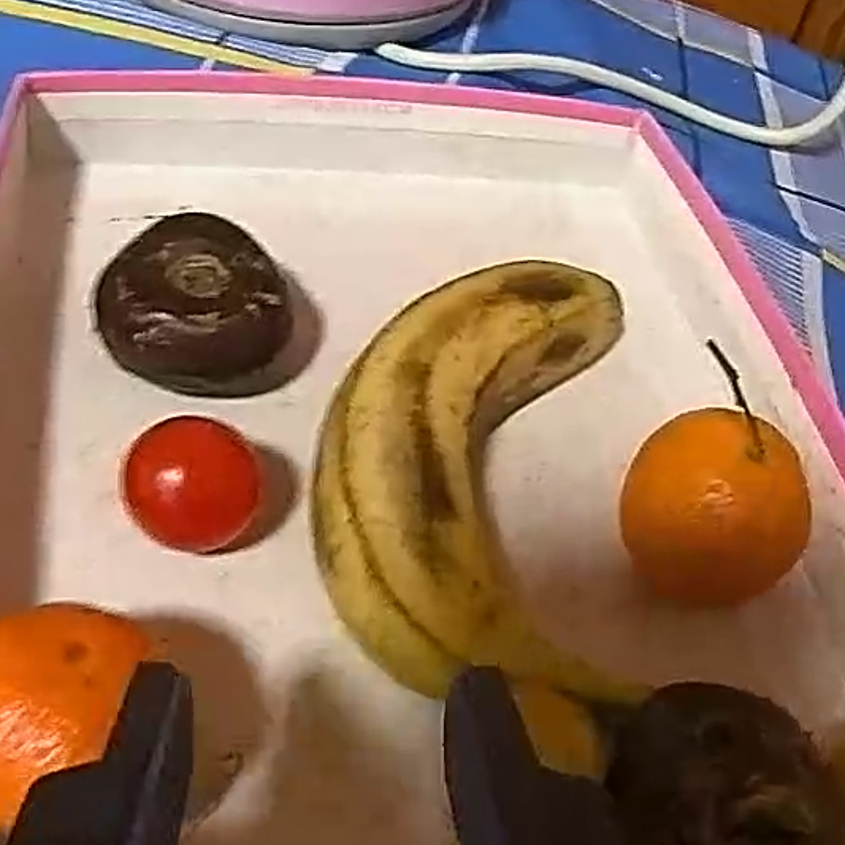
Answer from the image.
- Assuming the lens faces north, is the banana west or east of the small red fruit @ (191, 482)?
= east
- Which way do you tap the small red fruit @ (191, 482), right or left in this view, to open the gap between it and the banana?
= left
